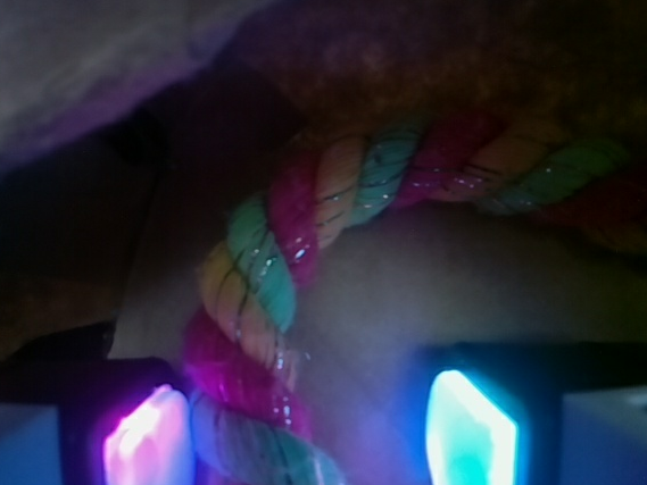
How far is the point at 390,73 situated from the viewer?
74mm

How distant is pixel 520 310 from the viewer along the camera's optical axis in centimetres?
7.1

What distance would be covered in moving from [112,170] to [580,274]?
93mm

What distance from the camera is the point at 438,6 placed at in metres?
0.064

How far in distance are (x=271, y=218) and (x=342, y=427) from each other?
39mm

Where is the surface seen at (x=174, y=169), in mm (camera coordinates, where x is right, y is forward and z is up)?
(-33, 81, 16)

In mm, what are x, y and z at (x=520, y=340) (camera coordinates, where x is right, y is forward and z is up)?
(36, 69, -18)

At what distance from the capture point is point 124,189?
0.075 metres

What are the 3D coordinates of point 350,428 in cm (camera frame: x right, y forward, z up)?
(0.5, 6.5, -3.3)

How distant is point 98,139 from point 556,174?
0.278 ft

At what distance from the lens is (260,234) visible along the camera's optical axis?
6.7cm

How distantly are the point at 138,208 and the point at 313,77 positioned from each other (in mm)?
46

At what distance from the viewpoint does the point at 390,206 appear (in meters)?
0.075

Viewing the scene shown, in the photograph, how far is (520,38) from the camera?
68 mm

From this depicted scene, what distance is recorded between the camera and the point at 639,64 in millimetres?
67

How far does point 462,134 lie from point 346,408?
0.054 metres

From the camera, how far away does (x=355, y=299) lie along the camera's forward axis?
0.072 metres

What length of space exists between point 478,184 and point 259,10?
5.0cm
